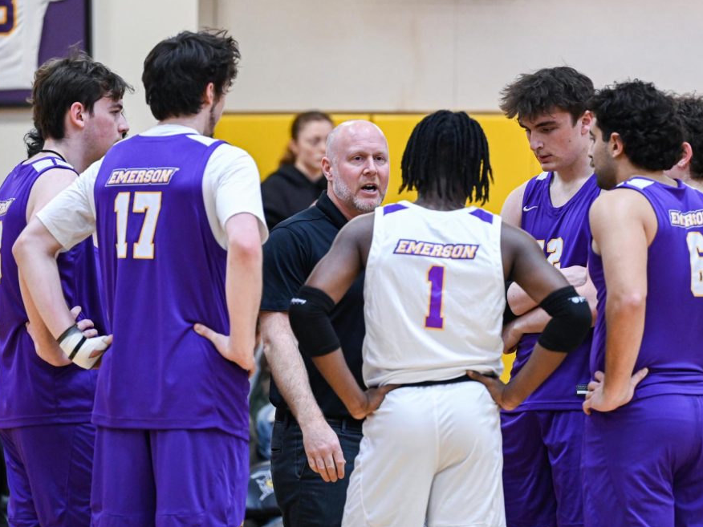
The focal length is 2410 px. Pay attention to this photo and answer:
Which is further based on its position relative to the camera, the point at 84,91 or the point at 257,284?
the point at 84,91

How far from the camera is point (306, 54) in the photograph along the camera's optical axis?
55.7ft

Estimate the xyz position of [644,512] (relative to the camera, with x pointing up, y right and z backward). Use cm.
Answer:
(-74, 87, -714)

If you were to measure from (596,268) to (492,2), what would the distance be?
9.15 meters

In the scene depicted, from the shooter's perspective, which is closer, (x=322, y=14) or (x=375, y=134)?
(x=375, y=134)

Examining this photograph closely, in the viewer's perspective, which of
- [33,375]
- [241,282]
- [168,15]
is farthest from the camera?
[168,15]

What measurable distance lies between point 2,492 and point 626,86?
546cm

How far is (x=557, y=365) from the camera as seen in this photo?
23.3 ft

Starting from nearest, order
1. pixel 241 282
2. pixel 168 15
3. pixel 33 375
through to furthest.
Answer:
pixel 241 282, pixel 33 375, pixel 168 15

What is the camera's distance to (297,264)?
8.24 m

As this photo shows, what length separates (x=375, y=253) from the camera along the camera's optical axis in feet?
22.4

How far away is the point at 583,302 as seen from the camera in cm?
691

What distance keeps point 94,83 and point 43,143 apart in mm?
531

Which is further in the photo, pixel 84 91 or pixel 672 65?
pixel 672 65

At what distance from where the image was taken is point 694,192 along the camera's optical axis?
7.68 m

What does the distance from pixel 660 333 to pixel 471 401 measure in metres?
0.82

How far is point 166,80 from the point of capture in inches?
283

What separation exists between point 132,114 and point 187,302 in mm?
7902

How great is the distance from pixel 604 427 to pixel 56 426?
1823 mm

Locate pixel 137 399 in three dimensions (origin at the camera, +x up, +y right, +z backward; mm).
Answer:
(-386, -605, -6822)

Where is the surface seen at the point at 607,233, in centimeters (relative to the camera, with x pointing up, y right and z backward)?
(9, 77, -725)

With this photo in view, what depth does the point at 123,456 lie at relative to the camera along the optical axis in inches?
270

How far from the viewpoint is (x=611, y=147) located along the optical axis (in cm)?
773
